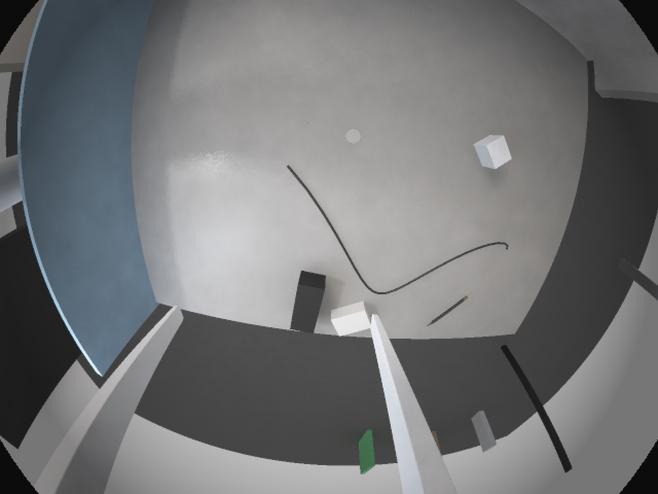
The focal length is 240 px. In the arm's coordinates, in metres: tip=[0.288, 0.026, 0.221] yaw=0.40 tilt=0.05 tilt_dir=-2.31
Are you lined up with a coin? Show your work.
Coin: at (353, 136)
Going straight down, the gripper lands at: (315, 188)
Gap right in the picture: about 0.056 m
Gap up in the picture: about 0.084 m
Picture right, in the arm's axes = (cos(yaw), sin(yaw)) = (cos(0.40), sin(0.40)) = (0.921, 0.389)
Picture up, in the arm's axes = (-sin(yaw), cos(yaw)) = (-0.389, 0.921)
Move = gap right * picture right + gap up * picture up = 0.056 * (0.921, 0.389) + 0.084 * (-0.389, 0.921) = (0.019, 0.099) m
Target = tip + move = (0.288, 0.026) + (0.019, 0.099) = (0.307, 0.125) m
Length of the move = sqrt(0.019^2 + 0.099^2) = 0.101 m
Lined up (within 0.02 m)? 0.101 >= 0.02, so no
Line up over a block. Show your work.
Block: at (307, 302)
Going straight down, the gripper lands at: (315, 188)
Gap right in the picture: about -0.011 m
Gap up in the picture: about -0.186 m
Picture right, in the arm's axes = (cos(yaw), sin(yaw)) = (cos(0.40), sin(0.40)) = (0.921, 0.389)
Picture up, in the arm's axes = (-sin(yaw), cos(yaw)) = (-0.389, 0.921)
Move = gap right * picture right + gap up * picture up = -0.011 * (0.921, 0.389) + (-0.186) * (-0.389, 0.921) = (0.062, -0.176) m
Target = tip + move = (0.288, 0.026) + (0.062, -0.176) = (0.350, -0.150) m
Length of the move = sqrt(0.062^2 + (-0.176)^2) = 0.187 m
Lined up before moving (within 0.02 m)? 0.187 >= 0.02, so no
